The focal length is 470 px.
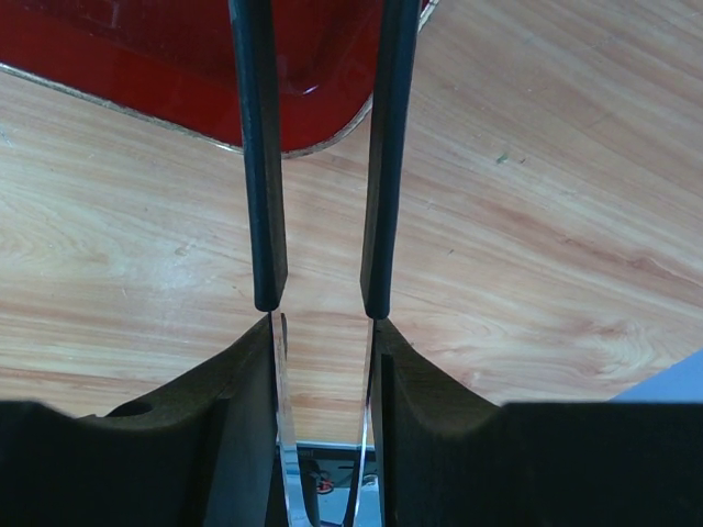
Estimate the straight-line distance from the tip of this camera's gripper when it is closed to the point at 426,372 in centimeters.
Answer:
6.0

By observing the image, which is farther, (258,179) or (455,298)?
(455,298)

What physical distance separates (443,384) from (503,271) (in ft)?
0.553

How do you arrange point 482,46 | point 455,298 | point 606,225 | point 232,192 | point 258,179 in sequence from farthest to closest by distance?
point 455,298, point 606,225, point 232,192, point 482,46, point 258,179

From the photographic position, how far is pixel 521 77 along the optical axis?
16.1cm

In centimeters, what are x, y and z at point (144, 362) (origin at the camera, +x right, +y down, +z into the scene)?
(-11.5, 5.5, 26.1)

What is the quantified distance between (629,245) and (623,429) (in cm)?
24.3

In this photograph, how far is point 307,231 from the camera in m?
0.202

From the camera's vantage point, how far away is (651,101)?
17.6cm

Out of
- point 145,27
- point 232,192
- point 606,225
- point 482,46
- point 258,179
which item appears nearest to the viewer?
point 258,179

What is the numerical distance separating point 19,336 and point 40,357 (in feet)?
0.066

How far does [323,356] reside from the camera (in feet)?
0.927

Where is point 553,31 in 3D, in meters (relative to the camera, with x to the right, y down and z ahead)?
(0.064, -0.074, 0.150)

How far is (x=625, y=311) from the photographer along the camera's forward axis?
29.1 centimetres

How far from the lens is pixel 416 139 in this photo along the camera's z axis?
6.87 inches

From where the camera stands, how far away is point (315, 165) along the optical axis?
0.579ft

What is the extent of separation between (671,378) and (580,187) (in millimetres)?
273

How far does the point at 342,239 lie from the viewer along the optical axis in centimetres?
20.9

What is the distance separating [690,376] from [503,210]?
11.87 inches

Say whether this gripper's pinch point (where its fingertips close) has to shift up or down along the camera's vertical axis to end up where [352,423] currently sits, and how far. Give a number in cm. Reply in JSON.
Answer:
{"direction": "down", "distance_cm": 10.4}

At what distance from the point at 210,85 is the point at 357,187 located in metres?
0.068

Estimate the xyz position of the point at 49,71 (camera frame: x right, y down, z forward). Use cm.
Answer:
(-7.7, -4.9, 11.9)

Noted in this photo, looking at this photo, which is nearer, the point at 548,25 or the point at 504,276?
the point at 548,25

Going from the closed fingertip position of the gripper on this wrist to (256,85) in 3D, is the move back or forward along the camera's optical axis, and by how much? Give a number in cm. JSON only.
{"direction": "back", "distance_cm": 6.1}

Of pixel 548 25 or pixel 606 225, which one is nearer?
pixel 548 25

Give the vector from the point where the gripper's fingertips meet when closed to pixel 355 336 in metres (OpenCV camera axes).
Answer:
(0.010, 0.023, 0.121)

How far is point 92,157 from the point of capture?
0.161 meters
